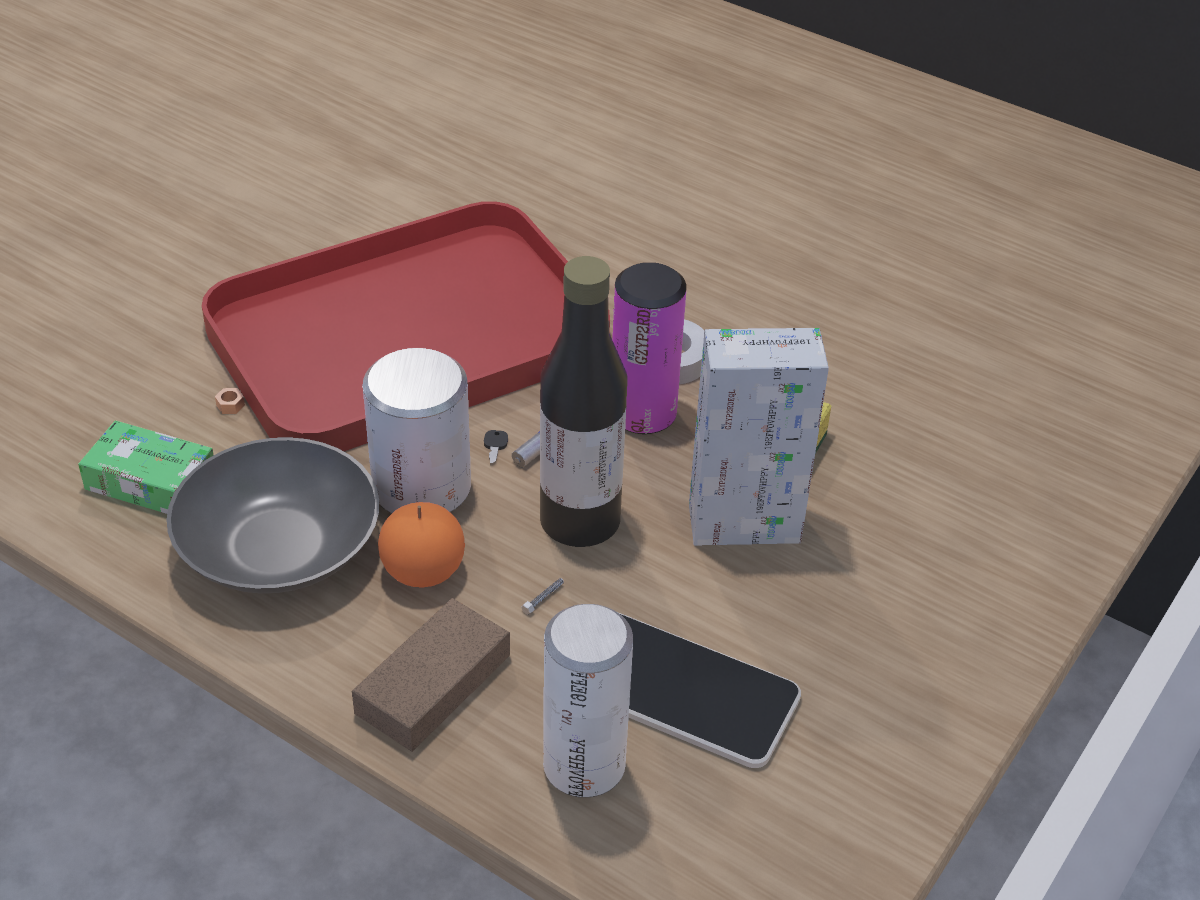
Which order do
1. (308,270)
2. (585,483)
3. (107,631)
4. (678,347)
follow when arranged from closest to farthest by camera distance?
(585,483), (678,347), (308,270), (107,631)

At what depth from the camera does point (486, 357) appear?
139.2 cm

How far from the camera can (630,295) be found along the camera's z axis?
1.247m

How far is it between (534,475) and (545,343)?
152mm

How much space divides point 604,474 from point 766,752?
0.227m

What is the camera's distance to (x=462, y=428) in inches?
48.13

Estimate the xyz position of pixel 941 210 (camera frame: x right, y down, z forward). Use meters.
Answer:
(0.312, -0.219, 1.562)

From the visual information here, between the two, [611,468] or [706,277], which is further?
[706,277]

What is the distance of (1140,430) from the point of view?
1.354 meters

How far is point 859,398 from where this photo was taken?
137.3cm

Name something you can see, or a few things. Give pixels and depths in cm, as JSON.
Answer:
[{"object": "tray", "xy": [384, 304], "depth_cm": 143.8}, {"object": "can", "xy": [418, 429], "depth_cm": 119.4}]

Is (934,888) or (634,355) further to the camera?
(934,888)

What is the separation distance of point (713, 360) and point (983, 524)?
0.276 m

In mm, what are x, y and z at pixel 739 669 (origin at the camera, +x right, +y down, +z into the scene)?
(94, 149, 1158)

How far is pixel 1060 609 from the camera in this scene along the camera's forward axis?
1216 mm

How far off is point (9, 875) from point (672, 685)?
90.6 centimetres

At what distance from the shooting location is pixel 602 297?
111.1 centimetres

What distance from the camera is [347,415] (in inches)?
52.66
